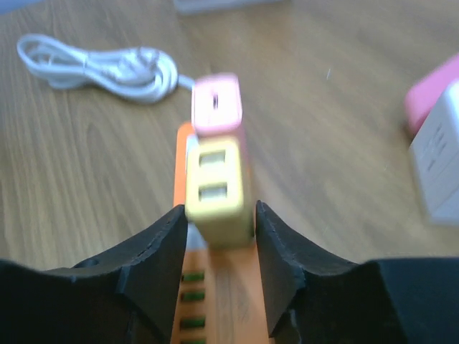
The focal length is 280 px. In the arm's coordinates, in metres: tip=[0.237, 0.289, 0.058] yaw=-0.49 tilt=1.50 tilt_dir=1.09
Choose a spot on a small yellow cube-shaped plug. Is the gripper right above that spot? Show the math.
Small yellow cube-shaped plug: pixel (219, 203)
Where the gripper would land: (221, 210)
Error right in the picture: about 0.004 m
Error up in the picture: about -0.014 m (as if seen from straight overhead; perspective puts the point's pixel above the landing spot)
Picture right, in the arm's axes = (cos(yaw), sin(yaw)) = (cos(-0.49), sin(-0.49)) = (0.882, -0.471)
Picture up, in the arm's axes = (-sin(yaw), cos(yaw)) = (0.471, 0.882)
Move = error right * picture right + error up * picture up = 0.004 * (0.882, -0.471) + (-0.014) * (0.471, 0.882) = (-0.003, -0.014) m
Goal = tip + move = (0.237, 0.289) + (-0.003, -0.014) = (0.234, 0.275) m
Distance to move = sqrt((-0.003)^2 + (-0.014)^2) = 0.014 m
Lined up (within 0.02 m)? 0.014 < 0.02, so yes
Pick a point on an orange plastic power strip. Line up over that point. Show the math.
Orange plastic power strip: pixel (225, 277)
Where the gripper would land: (221, 210)
Error right in the picture: about 0.000 m
Error up in the picture: about -0.030 m
Picture right, in the arm's axes = (cos(yaw), sin(yaw)) = (cos(-0.49), sin(-0.49)) = (0.882, -0.471)
Picture up, in the arm's axes = (-sin(yaw), cos(yaw)) = (0.471, 0.882)
Move = error right * picture right + error up * picture up = 0.000 * (0.882, -0.471) + (-0.030) * (0.471, 0.882) = (-0.014, -0.026) m
Goal = tip + move = (0.237, 0.289) + (-0.014, -0.026) = (0.223, 0.263) m
Distance to move = sqrt((-0.014)^2 + (-0.026)^2) = 0.030 m
Lined up before the move (within 0.02 m)? 0.030 >= 0.02, so no
